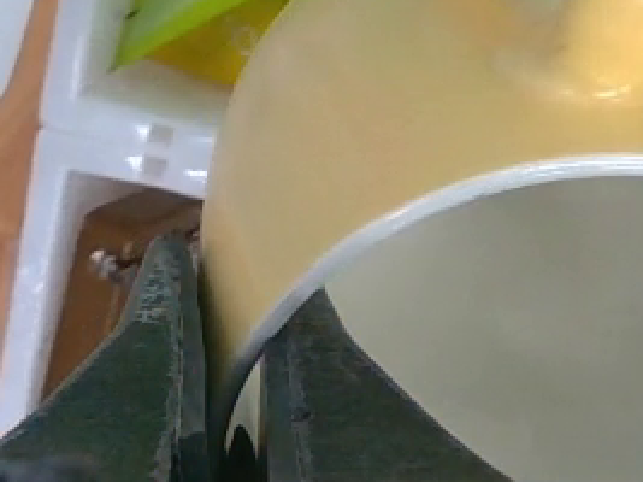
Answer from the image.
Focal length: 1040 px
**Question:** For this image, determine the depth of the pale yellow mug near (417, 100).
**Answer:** 113 millimeters.

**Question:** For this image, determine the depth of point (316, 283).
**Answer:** 104 millimeters.

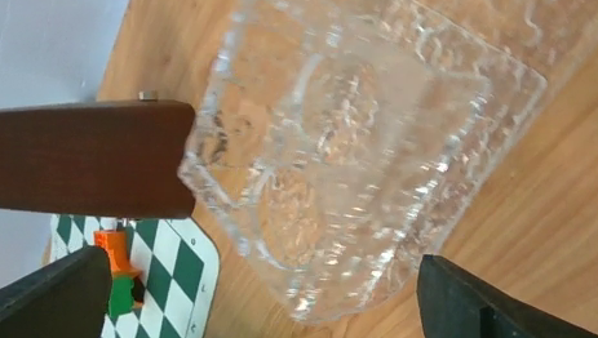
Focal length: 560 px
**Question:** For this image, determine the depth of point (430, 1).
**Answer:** 248 millimeters.

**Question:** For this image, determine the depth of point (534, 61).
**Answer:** 213 millimeters.

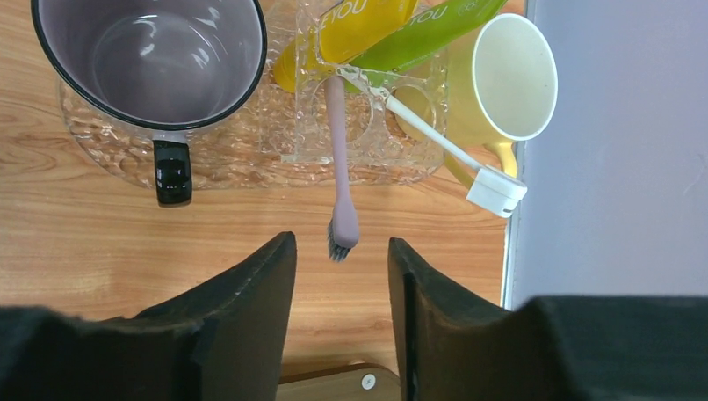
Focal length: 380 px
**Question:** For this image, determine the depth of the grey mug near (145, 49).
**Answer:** 229 millimeters.

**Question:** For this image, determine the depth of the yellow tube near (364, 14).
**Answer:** 169 millimeters.

